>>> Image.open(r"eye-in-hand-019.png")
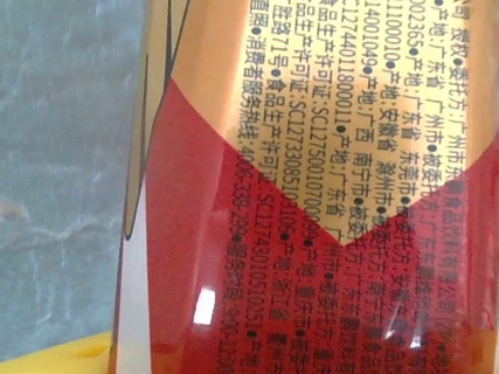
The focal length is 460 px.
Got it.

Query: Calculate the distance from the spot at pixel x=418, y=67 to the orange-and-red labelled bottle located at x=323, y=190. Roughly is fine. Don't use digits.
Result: Two centimetres
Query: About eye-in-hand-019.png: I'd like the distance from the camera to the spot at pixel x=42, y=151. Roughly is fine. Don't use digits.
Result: Twenty-three centimetres
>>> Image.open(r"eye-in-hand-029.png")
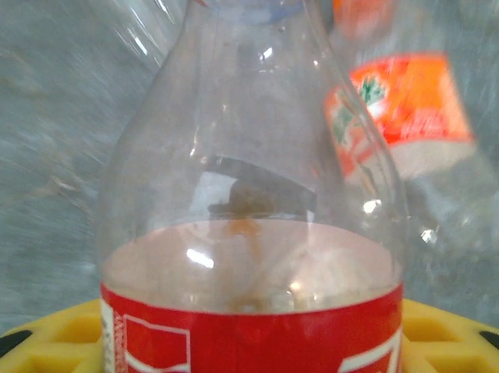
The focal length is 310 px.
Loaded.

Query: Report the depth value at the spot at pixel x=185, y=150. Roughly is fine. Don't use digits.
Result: Seventeen centimetres
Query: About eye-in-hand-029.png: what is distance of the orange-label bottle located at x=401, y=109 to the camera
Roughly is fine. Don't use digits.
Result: Twelve centimetres
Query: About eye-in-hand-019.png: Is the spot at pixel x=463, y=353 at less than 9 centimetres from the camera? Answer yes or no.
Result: Yes
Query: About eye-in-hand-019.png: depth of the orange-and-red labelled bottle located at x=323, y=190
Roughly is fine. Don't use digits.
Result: Six centimetres
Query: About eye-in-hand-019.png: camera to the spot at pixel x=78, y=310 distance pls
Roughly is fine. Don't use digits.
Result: Twenty-two centimetres
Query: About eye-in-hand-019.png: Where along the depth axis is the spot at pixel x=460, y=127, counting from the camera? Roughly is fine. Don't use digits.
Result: Six centimetres
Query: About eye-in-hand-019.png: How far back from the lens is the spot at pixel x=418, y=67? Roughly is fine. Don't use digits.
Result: Six centimetres
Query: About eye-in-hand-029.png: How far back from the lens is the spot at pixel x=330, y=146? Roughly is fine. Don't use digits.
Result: Sixteen centimetres
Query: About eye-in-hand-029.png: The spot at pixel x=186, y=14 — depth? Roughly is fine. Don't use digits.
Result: Nineteen centimetres
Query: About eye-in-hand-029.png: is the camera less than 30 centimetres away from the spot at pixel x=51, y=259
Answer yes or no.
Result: Yes
